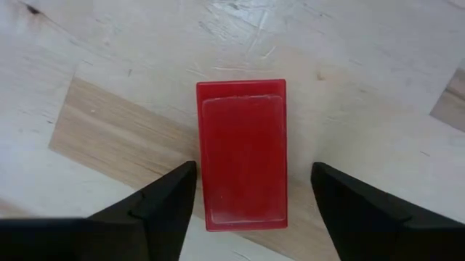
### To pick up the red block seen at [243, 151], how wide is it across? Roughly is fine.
3 cm

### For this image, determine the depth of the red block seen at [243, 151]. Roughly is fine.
9 cm

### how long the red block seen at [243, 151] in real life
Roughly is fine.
6 cm

